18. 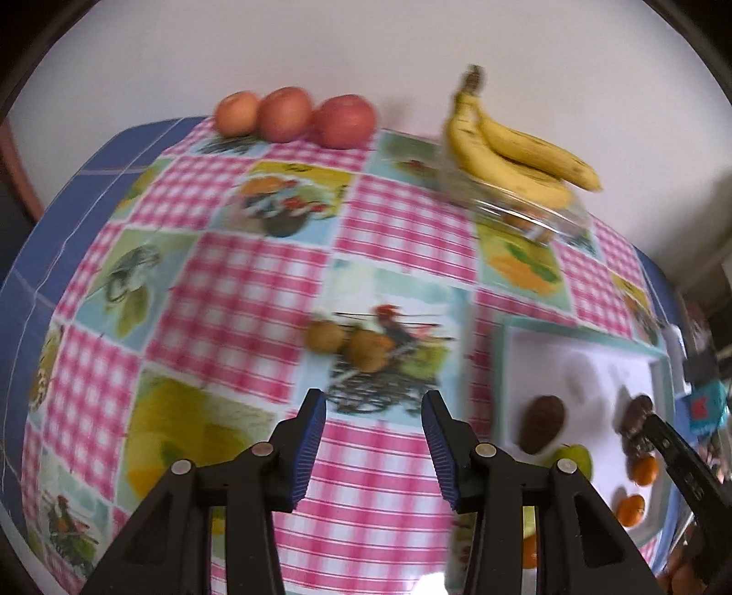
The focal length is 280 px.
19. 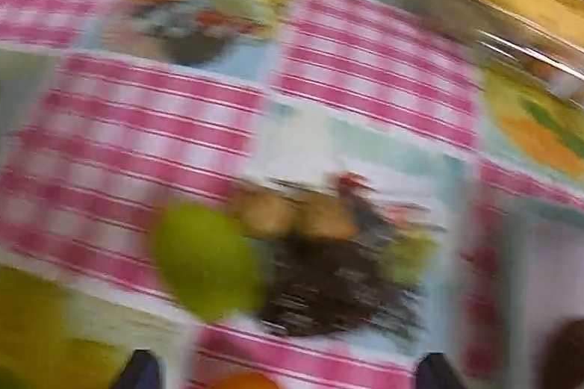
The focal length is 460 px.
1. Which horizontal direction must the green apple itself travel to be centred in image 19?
right
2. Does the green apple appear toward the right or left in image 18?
right
